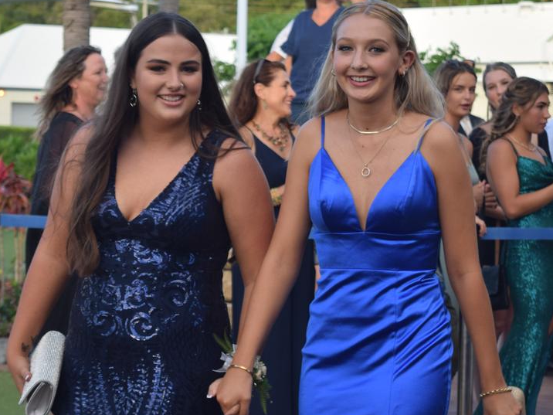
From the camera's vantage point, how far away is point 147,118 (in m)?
3.55

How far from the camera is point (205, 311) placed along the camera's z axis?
333 cm

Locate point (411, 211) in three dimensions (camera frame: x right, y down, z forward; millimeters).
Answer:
(398, 11, 3417)

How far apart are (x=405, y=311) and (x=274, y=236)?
1.50 ft

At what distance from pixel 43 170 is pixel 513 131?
250 cm

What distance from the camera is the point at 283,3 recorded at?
7116cm

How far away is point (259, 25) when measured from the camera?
4273 centimetres

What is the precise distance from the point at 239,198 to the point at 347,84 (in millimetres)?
498

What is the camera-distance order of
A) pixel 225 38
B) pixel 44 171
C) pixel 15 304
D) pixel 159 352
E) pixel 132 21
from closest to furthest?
pixel 159 352, pixel 44 171, pixel 15 304, pixel 225 38, pixel 132 21

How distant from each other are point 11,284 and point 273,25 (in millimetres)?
34566

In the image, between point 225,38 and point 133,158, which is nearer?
point 133,158

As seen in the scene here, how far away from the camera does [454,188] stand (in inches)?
137

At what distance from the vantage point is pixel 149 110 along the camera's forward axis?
3470mm

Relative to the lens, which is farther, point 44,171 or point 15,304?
point 15,304

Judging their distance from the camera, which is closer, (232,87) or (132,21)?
(232,87)

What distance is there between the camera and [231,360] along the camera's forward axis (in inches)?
131

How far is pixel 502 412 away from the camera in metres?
3.53

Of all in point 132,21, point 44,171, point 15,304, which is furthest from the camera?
point 132,21

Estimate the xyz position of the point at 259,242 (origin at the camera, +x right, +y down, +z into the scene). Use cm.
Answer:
(-5, 11, 350)

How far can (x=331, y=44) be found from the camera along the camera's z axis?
12.3 feet

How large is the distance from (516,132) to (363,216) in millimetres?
2949

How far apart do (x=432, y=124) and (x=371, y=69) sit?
26cm

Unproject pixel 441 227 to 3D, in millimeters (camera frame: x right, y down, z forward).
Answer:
(500, 61, 3512)
